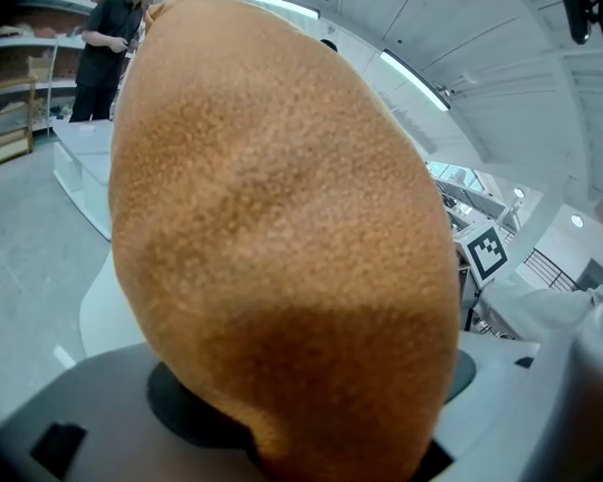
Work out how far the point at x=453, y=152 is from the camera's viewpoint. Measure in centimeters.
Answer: 267 cm.
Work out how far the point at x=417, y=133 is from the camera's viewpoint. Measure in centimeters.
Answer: 323 cm.
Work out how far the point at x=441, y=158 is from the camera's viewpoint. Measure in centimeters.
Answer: 328 cm.
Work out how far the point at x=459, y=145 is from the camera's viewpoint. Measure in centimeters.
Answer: 230 cm.
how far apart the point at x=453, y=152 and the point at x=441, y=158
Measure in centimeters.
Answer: 67 cm.
